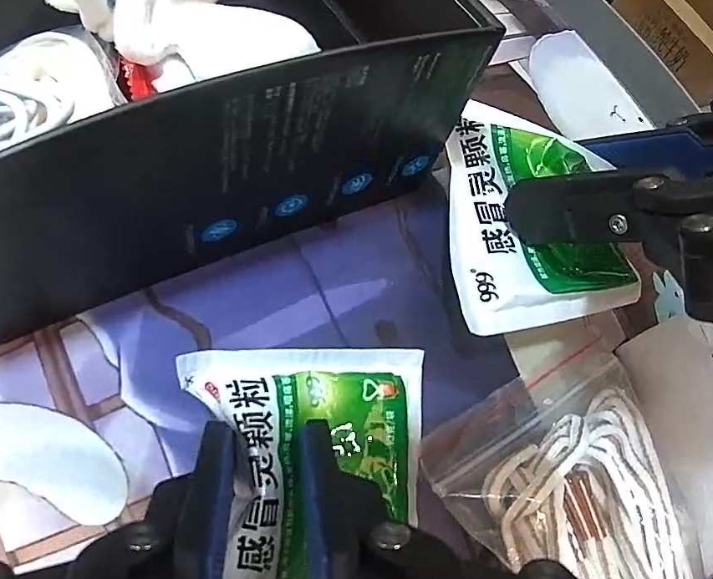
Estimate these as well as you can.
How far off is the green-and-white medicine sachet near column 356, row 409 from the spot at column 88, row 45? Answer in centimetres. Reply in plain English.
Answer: distance from the spot at column 88, row 45 to the green-and-white medicine sachet near column 356, row 409 is roughly 14.9 centimetres
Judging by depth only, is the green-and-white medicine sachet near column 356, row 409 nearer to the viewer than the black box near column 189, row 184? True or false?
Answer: false
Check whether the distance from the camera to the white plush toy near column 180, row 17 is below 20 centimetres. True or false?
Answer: true
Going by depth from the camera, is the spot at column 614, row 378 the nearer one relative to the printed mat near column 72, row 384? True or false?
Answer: false
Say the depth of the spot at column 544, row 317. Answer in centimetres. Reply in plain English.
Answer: From where the picture was taken, the spot at column 544, row 317 is about 14.3 centimetres away.
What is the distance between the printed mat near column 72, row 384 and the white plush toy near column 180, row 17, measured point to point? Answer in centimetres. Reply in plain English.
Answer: The actual distance between the printed mat near column 72, row 384 and the white plush toy near column 180, row 17 is close to 11.6 centimetres.
